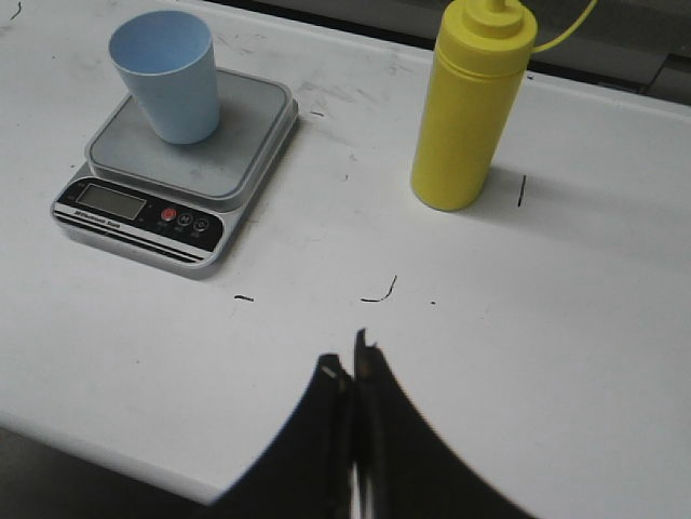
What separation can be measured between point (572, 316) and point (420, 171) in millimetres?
166

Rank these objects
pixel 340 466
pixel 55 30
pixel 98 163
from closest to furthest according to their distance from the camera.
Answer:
pixel 340 466 < pixel 98 163 < pixel 55 30

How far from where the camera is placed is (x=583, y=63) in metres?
0.556

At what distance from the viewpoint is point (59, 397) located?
371mm

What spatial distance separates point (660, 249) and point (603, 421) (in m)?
0.167

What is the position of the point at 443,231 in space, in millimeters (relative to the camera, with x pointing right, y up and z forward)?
(86, 13, 456)

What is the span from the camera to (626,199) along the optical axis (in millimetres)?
479

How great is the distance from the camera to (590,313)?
0.415m

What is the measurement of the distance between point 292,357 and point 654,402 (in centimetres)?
25.9

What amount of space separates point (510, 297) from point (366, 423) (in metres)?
0.360

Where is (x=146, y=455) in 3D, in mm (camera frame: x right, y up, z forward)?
(-128, -136, 350)

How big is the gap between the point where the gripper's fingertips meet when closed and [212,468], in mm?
270

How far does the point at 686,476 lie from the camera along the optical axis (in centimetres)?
35.1

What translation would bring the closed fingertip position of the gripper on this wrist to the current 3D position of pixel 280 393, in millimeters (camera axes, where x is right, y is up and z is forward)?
(-47, -71, 259)

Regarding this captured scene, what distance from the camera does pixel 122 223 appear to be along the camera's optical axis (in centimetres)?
42.8

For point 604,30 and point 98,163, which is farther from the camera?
point 604,30

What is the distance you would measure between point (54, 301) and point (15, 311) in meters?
0.028

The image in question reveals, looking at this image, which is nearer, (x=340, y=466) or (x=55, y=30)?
(x=340, y=466)

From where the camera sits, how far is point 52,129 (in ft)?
1.677

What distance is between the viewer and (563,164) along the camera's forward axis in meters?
0.499

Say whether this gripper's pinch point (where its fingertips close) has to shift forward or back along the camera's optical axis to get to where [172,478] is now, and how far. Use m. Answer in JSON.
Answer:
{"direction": "forward", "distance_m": 0.228}

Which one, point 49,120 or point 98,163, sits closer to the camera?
point 98,163

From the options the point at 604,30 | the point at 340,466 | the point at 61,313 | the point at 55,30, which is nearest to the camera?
the point at 340,466

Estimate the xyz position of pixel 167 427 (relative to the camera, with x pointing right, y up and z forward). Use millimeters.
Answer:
(-118, -122, 361)

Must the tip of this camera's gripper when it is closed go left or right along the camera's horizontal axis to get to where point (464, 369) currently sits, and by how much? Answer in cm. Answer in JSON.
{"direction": "right", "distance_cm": 8.6}

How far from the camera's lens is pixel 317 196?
47.4 cm

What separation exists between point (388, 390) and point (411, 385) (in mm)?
301
